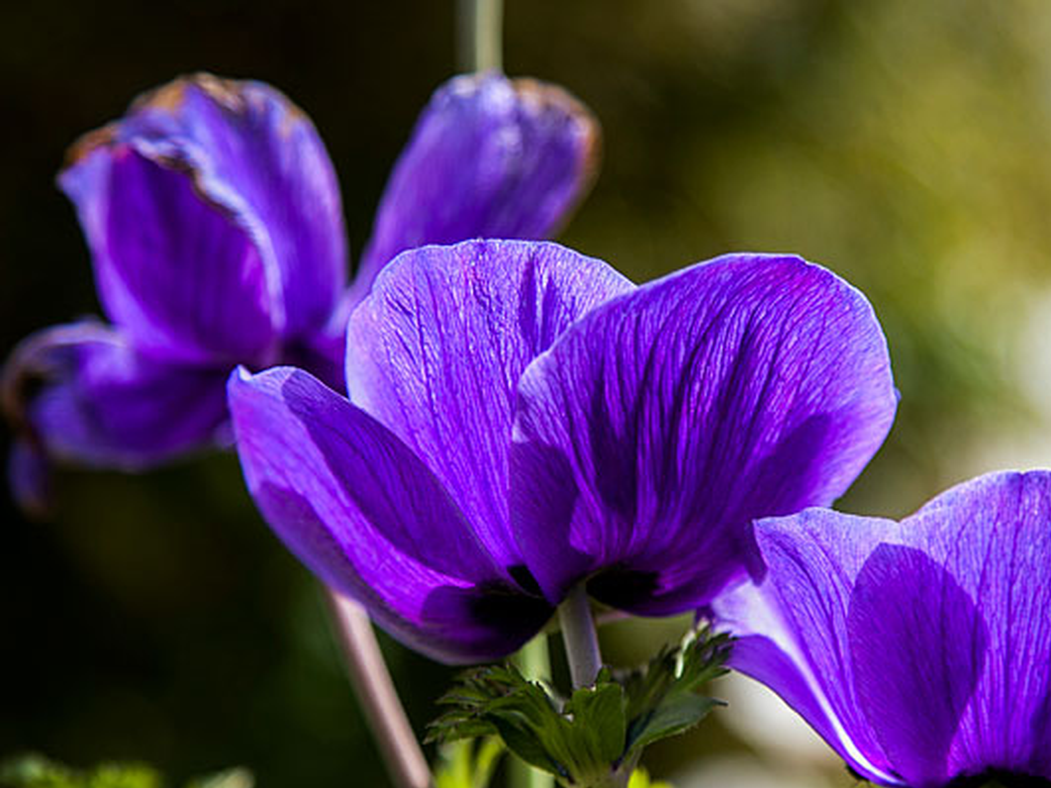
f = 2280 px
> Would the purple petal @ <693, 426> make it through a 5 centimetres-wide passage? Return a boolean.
true
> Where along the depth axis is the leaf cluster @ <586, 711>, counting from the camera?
19.6 centimetres
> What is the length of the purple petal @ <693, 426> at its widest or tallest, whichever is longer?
3.7 centimetres
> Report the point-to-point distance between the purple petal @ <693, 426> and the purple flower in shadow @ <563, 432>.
1.2 centimetres
